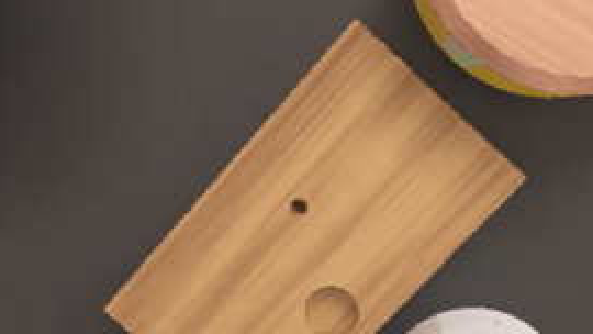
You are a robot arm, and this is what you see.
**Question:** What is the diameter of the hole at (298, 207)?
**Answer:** 6 mm

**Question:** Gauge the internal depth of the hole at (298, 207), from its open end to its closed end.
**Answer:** 7 mm

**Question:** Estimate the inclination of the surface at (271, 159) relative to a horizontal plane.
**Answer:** 0°

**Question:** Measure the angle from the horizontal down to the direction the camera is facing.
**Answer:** 81°

